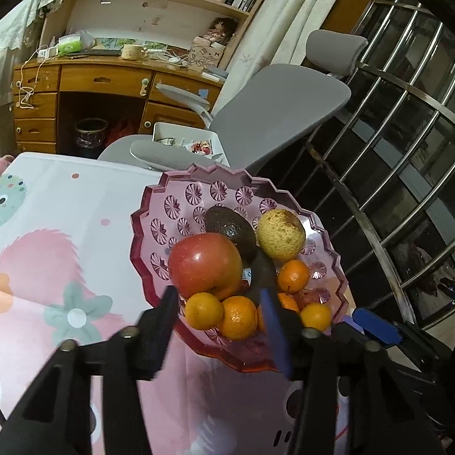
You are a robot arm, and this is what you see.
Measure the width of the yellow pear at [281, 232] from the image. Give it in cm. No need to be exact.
Approx. 6 cm
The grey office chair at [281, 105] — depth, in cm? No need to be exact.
Approx. 48 cm
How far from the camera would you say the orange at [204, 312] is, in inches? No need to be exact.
Approx. 6 in
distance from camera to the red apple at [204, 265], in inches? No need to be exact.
Approx. 7 in
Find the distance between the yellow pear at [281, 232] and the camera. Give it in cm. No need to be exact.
Approx. 26 cm
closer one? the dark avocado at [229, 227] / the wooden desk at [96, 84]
The dark avocado
